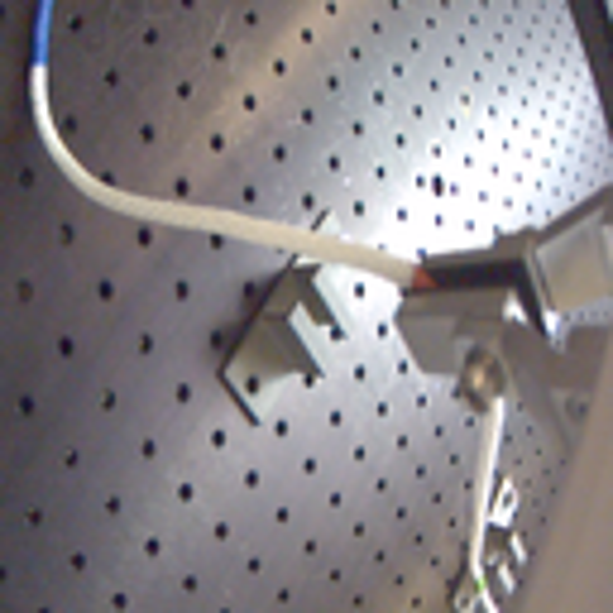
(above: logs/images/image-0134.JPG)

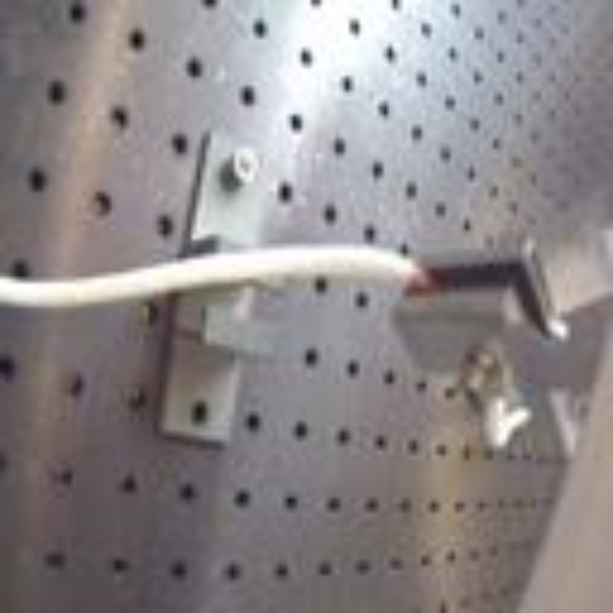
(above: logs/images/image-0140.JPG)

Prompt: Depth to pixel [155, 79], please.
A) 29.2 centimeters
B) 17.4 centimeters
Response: B)

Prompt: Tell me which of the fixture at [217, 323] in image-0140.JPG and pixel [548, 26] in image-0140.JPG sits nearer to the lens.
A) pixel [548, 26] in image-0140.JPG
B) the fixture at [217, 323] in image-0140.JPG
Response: B)

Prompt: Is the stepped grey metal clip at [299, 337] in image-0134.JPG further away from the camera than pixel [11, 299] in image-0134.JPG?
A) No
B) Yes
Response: B)

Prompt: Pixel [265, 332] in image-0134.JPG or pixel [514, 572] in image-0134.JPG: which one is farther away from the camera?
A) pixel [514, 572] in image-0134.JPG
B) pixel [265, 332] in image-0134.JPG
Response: A)

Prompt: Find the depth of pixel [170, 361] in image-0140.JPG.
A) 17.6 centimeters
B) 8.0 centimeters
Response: A)

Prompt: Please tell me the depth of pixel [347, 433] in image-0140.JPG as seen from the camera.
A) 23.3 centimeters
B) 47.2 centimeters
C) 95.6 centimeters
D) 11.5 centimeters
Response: A)

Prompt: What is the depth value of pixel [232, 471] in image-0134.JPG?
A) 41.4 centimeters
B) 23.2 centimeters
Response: B)

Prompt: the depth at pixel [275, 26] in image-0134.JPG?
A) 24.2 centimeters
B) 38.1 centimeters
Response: A)

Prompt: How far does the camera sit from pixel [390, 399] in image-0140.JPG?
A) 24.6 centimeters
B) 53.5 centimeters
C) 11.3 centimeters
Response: A)

